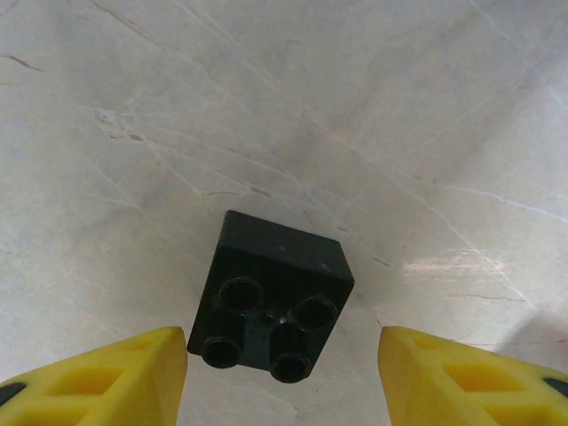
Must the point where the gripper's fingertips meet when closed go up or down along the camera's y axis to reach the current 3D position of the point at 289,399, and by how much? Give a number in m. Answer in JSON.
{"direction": "down", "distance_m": 0.028}

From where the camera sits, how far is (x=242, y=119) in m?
0.081

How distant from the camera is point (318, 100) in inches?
3.13

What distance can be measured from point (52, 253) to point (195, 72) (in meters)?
0.062

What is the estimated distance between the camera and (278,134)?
82mm

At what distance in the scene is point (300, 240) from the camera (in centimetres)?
8.6

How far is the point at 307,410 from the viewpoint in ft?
0.391

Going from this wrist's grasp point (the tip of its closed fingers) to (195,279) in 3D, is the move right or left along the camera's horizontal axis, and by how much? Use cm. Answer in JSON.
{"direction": "left", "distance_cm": 2.4}

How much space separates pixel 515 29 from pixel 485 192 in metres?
0.037

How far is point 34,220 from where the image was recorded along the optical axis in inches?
3.50

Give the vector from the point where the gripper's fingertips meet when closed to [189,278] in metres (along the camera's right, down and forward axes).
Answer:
(-0.026, -0.017, 0.004)

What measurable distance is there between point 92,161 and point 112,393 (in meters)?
0.052

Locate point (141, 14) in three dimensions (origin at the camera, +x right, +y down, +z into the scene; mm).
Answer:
(-29, -41, 72)

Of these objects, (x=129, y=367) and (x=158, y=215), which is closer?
(x=129, y=367)

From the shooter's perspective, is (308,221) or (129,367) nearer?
(129,367)

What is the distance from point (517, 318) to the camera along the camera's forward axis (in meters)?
0.106

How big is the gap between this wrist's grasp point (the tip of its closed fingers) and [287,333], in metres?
0.017

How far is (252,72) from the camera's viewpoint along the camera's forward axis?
77mm

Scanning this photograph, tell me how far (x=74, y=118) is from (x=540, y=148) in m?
0.112

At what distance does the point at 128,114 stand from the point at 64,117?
0.015 meters

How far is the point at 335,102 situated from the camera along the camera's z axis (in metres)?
0.080

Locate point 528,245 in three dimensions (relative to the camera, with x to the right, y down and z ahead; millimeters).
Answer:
(69, 9, 96)

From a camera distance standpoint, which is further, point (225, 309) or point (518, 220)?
point (518, 220)

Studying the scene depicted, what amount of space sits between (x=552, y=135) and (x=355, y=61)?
0.172 feet

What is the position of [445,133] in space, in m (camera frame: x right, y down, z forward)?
(0.040, -0.019, 0.083)
